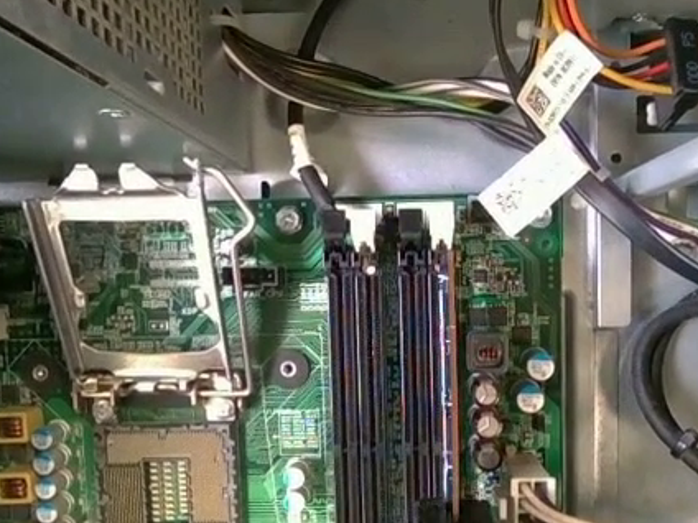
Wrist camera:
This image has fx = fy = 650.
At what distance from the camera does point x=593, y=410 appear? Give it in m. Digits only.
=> 0.192
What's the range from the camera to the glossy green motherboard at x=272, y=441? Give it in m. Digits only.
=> 0.192
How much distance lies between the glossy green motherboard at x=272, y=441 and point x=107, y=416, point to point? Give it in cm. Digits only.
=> 4.9
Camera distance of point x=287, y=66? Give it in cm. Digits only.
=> 18.4
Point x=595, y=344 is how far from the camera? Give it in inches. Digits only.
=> 7.6
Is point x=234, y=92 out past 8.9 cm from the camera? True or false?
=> true
